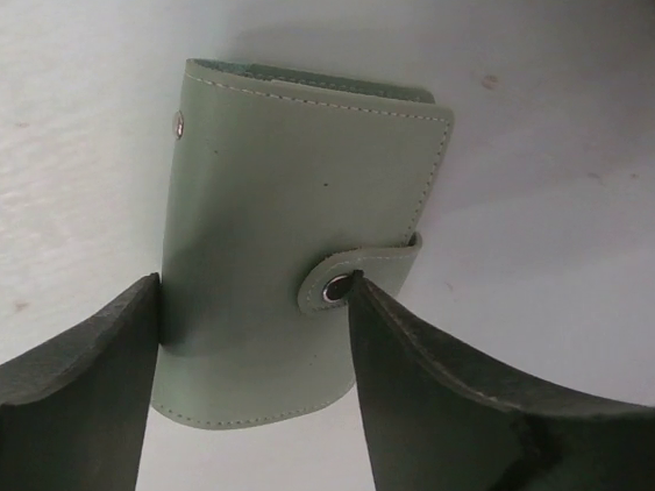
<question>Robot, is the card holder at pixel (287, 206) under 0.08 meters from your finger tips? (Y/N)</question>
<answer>Y</answer>
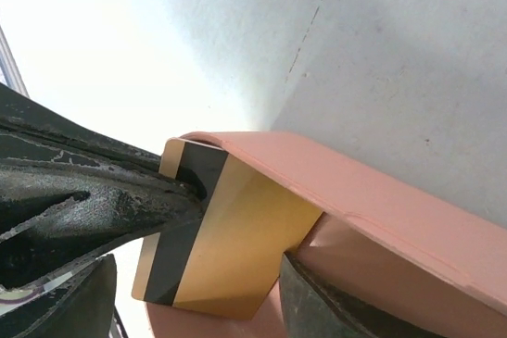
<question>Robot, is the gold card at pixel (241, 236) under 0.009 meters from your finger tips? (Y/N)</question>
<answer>N</answer>
